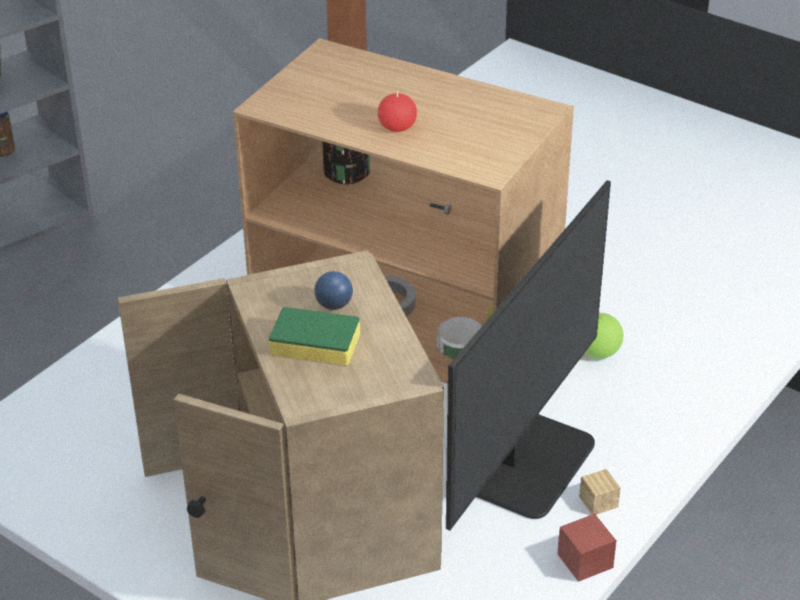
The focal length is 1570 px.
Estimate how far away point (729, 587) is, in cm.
323.0
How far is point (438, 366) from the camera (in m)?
2.76
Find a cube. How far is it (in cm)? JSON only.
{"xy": [586, 547], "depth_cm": 234.7}
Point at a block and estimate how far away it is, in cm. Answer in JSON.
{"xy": [599, 492], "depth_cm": 245.9}
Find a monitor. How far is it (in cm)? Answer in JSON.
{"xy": [524, 377], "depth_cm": 242.7}
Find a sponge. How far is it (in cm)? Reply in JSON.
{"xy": [314, 335], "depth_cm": 221.7}
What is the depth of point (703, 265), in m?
2.99
